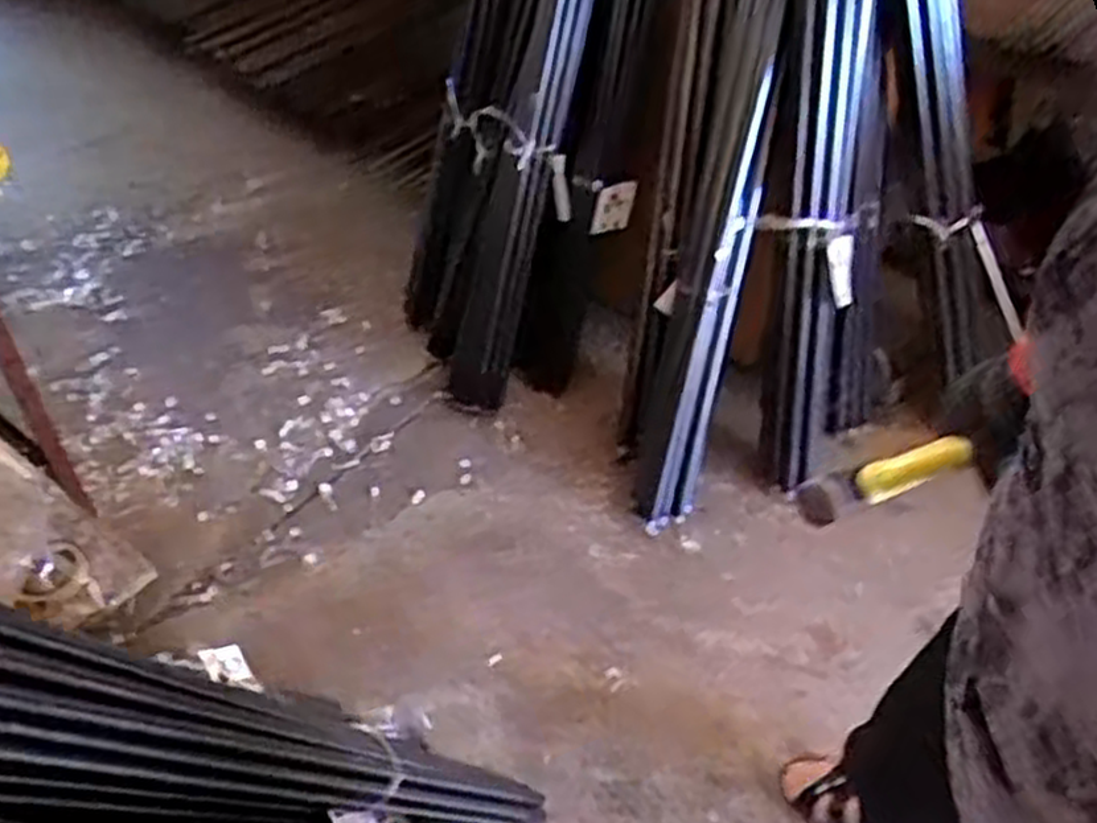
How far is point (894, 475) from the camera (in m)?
0.732
